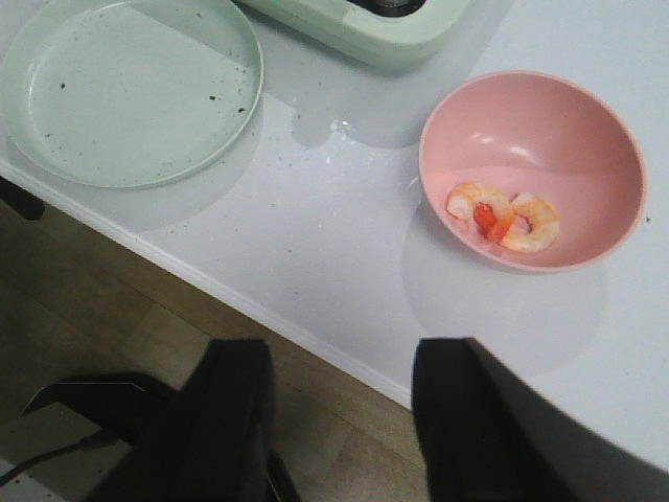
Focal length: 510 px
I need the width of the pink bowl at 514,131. Roughly 13.2 centimeters
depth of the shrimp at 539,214 Roughly 34.5 centimeters
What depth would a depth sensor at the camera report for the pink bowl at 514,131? Roughly 35.8 centimeters
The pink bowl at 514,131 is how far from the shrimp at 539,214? Roughly 6.1 centimeters
